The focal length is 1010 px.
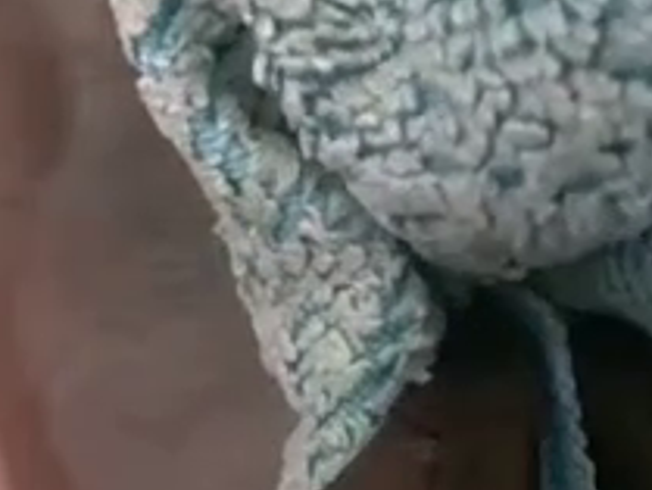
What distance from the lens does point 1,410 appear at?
143 millimetres

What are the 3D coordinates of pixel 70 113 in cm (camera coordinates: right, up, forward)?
(-3.2, 1.7, 13.1)

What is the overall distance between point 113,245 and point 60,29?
0.03 metres

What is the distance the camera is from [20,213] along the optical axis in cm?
13.5

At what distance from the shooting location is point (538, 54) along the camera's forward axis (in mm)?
71

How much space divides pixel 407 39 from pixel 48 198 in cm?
7.1

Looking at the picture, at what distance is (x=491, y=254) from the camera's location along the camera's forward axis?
83 mm

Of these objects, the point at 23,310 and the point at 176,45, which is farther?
the point at 23,310

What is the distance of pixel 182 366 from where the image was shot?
0.455 ft

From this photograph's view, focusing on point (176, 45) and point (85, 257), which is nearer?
point (176, 45)

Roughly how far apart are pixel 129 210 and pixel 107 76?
1.7 centimetres

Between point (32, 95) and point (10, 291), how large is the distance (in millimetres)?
26

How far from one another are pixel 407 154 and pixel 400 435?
0.02m

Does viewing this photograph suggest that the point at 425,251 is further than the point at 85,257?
No

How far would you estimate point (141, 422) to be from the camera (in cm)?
14.2

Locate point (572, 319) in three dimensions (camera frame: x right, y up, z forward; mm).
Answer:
(23, -7, 94)

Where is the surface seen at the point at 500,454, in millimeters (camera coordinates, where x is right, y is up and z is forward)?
(12, -14, 69)

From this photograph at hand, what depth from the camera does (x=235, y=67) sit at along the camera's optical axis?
3.53 inches

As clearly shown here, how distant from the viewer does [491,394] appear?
3.10 inches

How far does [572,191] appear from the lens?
0.08m

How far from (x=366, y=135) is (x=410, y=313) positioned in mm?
17
